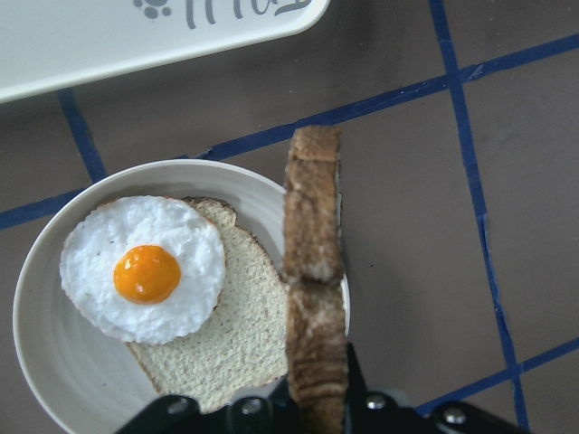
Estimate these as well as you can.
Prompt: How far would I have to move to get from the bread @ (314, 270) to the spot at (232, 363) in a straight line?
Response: ~7.3 inches.

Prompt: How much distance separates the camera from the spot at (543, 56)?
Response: ~11.9 inches.

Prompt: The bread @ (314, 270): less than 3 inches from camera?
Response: No.

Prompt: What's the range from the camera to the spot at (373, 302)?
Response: ~12.0 inches.

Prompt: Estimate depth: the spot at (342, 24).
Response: ~10.6 inches.

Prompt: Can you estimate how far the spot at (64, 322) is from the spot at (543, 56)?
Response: ~14.7 inches.

